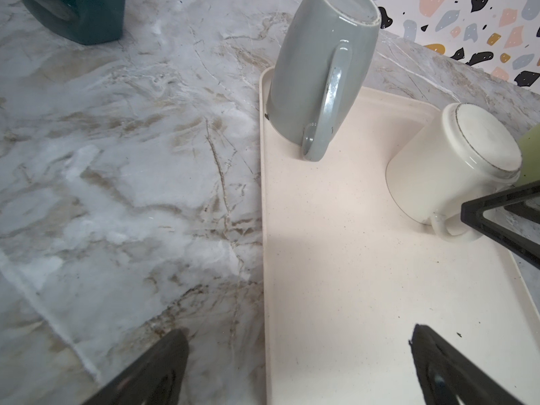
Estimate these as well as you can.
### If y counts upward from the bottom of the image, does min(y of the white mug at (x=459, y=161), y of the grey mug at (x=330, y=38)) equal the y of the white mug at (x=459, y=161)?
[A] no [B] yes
B

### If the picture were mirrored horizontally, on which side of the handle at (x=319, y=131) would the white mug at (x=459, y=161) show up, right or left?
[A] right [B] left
B

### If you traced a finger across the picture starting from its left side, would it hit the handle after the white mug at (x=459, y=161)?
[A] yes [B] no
B

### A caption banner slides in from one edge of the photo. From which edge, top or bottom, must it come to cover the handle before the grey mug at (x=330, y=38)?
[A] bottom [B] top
A

